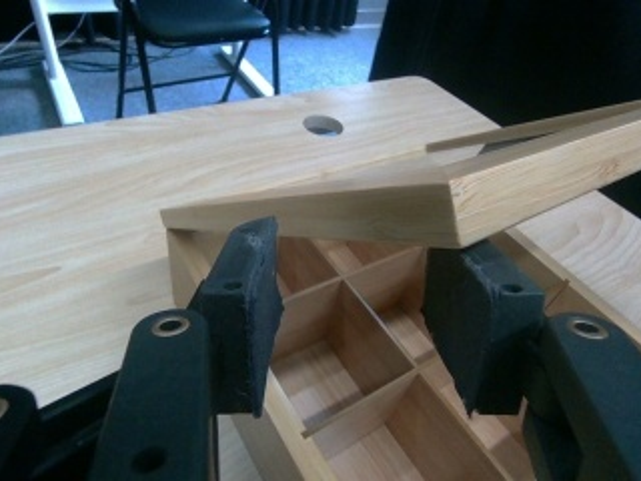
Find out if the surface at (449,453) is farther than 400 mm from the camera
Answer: No.
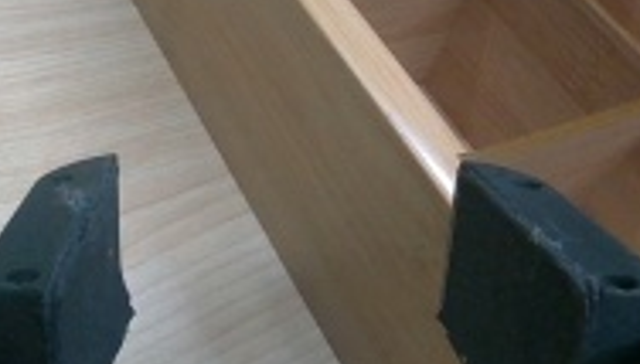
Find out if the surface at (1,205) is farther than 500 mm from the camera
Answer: No.
